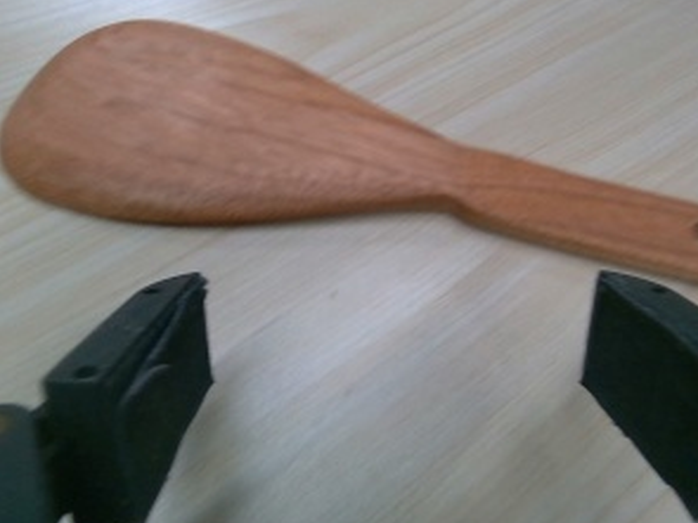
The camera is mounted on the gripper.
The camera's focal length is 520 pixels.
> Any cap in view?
nope
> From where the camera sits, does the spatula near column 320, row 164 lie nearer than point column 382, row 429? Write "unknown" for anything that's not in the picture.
nope
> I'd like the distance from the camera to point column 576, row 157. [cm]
16.0
